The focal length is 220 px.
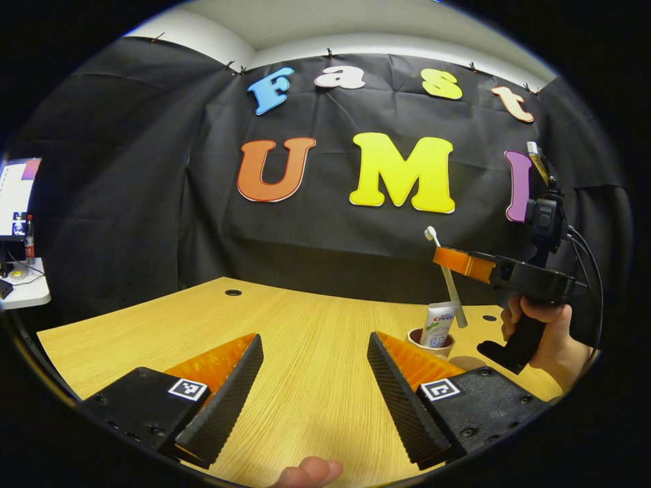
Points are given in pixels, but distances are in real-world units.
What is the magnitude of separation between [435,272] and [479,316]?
0.24 metres

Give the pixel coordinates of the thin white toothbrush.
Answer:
(448, 279)

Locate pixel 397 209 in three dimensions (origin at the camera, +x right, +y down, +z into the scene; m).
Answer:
(0.229, -0.124, 0.659)

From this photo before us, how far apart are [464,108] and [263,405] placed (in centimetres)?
114.3

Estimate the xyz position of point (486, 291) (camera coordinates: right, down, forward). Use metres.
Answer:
(0.588, 0.190, 0.613)

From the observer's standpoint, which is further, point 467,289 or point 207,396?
point 467,289

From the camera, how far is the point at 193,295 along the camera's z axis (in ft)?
1.73

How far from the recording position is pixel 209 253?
74.2cm

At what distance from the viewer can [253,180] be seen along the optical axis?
2.385ft

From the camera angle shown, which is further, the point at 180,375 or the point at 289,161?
the point at 289,161

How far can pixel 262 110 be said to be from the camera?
2.380 ft

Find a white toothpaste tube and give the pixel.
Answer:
[438,324]

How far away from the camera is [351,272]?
2.288ft

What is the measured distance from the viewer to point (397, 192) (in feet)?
2.14

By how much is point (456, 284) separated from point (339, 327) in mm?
451

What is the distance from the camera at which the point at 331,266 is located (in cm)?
70.4

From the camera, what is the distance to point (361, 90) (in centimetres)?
64.9

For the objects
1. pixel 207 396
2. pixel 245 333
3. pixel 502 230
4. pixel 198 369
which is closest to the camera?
pixel 207 396

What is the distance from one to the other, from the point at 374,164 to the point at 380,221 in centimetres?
22.0
